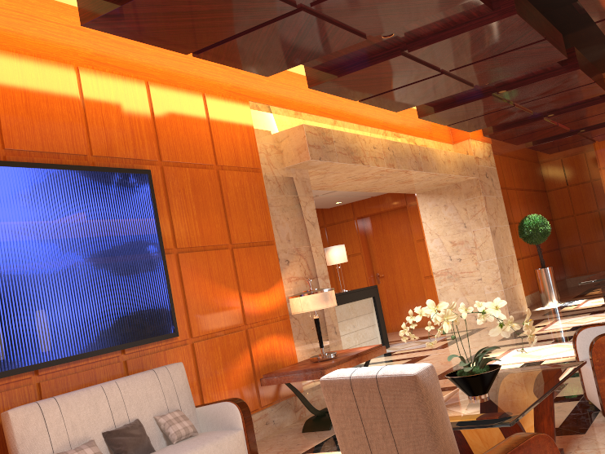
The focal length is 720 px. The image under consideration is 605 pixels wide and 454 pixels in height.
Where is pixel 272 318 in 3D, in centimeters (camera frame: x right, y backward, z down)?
(-30, -752, 94)

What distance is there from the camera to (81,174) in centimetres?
566

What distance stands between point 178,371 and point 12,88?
2.47 m

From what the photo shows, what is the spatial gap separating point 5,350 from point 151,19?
238 cm

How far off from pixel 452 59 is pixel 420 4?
1794 millimetres

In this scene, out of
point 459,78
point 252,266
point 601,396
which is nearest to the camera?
point 601,396

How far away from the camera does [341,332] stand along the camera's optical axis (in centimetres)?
1183

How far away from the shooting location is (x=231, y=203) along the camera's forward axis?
7.30 meters

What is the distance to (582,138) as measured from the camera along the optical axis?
1487cm

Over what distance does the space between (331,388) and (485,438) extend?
1557mm

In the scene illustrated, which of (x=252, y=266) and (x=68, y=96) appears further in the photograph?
(x=252, y=266)

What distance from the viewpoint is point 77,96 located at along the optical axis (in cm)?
586

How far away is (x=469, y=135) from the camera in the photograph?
1347cm

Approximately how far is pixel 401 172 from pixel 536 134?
3778 millimetres

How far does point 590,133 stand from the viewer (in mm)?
14255

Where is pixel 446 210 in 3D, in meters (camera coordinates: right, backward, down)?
(2.77, -13.78, -0.31)

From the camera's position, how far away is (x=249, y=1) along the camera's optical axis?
4859 millimetres

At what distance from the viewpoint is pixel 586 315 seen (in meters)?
11.8

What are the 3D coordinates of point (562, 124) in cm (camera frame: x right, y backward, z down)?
(457, -1246, -181)

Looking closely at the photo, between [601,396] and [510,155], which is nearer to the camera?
[601,396]

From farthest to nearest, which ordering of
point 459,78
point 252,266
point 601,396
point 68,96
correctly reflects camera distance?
point 459,78
point 252,266
point 68,96
point 601,396

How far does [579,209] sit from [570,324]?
8.94 meters

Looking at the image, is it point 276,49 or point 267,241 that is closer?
point 276,49
